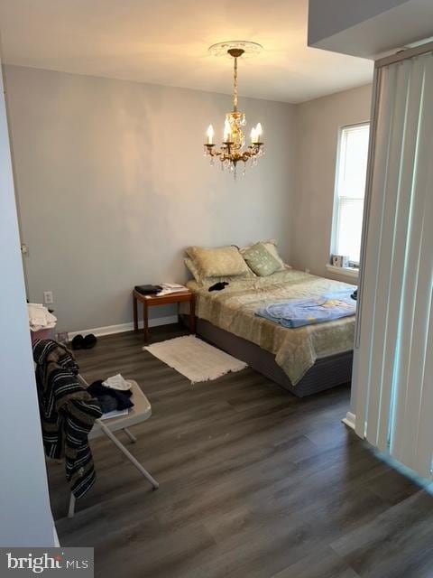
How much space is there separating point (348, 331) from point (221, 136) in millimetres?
2754

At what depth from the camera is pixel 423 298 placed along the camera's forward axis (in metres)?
2.00

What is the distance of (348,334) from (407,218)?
1.41m

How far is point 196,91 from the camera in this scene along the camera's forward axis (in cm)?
447

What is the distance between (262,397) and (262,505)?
1109 millimetres

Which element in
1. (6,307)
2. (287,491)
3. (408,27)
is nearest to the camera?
(6,307)

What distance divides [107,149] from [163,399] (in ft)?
8.51

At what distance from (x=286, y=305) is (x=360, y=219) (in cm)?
175

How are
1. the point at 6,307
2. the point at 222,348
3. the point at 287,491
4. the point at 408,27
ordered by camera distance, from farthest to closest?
the point at 222,348, the point at 287,491, the point at 408,27, the point at 6,307

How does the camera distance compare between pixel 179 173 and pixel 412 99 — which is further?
pixel 179 173

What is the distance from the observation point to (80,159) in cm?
400

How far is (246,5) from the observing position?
2.44m

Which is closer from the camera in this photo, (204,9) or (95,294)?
(204,9)

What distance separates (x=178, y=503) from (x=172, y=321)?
290 centimetres

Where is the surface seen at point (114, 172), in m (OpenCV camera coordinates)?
(-1.06, -1.21, 4.18)

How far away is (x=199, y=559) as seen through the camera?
173 centimetres

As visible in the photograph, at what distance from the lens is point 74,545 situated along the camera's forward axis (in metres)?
1.79

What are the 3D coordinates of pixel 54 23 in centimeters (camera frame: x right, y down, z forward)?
(-108, -177, 269)

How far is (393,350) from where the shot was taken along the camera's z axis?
7.19 feet

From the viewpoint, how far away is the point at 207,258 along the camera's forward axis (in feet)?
15.0

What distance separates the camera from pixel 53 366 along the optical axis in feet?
6.13

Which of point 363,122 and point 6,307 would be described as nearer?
point 6,307

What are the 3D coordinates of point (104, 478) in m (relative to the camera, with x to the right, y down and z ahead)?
(-0.62, 1.05, 2.23)
